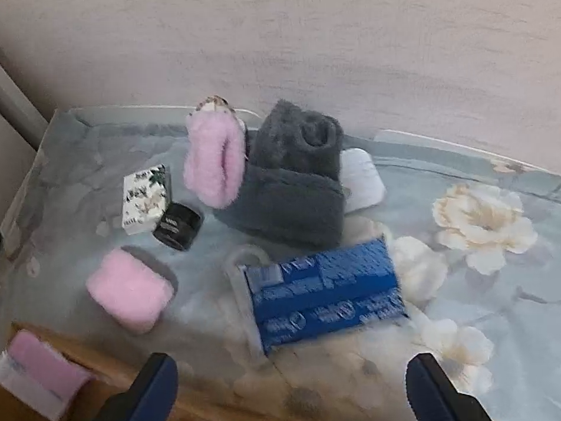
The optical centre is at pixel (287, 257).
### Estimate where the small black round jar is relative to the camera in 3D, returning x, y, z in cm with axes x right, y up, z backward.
[-9.6, 3.0, -30.4]

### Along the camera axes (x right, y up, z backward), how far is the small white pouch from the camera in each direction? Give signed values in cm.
[6.8, 7.5, -32.2]

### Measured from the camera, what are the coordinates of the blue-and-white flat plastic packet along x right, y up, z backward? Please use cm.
[2.7, -2.5, -27.2]

